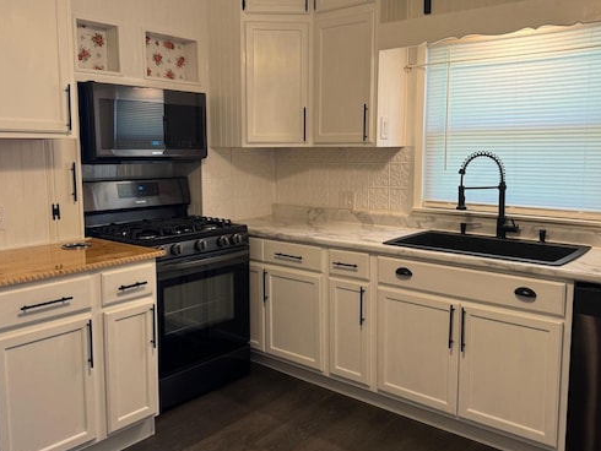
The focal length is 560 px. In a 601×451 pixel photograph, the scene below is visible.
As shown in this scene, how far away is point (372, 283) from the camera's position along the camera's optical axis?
2.91m

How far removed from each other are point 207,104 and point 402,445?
7.51 feet

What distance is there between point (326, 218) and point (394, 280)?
1067 millimetres

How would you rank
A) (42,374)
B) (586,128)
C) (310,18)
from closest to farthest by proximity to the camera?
(42,374), (586,128), (310,18)

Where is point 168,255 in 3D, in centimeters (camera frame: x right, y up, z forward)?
(-67, -15, 283)

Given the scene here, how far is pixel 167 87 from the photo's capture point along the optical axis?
11.0ft

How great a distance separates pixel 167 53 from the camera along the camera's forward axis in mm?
3435

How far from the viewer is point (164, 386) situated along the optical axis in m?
2.88

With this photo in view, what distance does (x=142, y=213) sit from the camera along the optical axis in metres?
3.35

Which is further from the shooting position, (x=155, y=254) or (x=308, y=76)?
(x=308, y=76)

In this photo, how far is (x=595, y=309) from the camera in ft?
7.33

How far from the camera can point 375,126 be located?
3204mm

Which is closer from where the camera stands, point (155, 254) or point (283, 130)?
point (155, 254)

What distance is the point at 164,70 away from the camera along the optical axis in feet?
11.2

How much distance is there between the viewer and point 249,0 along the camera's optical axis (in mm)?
3336

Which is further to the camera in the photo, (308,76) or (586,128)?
(308,76)

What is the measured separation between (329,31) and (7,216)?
2.02 metres

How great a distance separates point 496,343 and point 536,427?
37cm

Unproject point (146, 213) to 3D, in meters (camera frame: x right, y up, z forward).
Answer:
(-0.93, 0.07, 3.37)

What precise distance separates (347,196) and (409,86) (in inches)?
31.9

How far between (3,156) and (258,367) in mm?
1912

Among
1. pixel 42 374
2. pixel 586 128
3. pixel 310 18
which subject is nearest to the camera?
pixel 42 374

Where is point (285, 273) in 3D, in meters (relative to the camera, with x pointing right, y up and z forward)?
(-0.09, -0.28, 3.27)
